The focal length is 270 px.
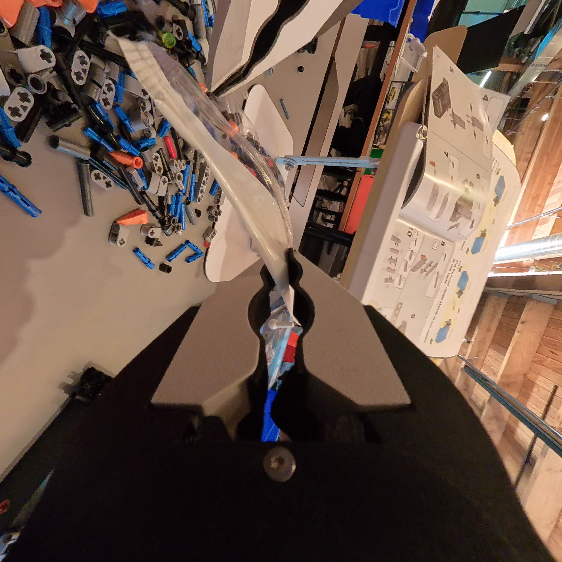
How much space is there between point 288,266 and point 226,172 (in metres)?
0.05

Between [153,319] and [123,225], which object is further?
[153,319]

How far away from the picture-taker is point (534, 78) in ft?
15.82

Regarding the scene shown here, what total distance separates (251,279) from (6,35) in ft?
0.46

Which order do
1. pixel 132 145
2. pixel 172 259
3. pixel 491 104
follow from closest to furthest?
pixel 132 145 → pixel 172 259 → pixel 491 104

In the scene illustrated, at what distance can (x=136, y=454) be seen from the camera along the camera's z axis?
5.4 centimetres

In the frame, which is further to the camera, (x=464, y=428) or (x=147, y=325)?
(x=147, y=325)

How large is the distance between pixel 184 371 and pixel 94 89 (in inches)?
6.40

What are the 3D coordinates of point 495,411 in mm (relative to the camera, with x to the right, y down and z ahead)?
(3131, 1904, 3891)

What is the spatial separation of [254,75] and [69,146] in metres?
0.11

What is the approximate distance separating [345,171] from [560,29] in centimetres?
509.8

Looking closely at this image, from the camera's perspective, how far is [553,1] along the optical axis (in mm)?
3771

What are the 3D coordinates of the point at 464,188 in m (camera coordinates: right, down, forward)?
(0.199, -0.102, 0.289)

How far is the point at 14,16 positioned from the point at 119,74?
5.0 cm

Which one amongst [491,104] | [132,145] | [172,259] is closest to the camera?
[132,145]

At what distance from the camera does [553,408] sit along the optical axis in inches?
124.71

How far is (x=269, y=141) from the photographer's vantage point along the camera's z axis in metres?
0.34

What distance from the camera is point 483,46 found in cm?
147.1

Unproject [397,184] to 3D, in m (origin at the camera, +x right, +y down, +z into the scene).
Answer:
(0.114, -0.095, 0.262)

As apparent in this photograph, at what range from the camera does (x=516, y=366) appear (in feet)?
12.51

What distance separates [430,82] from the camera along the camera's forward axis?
267mm

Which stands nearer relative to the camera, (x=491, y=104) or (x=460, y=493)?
(x=460, y=493)

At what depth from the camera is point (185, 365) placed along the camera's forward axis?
0.07 metres
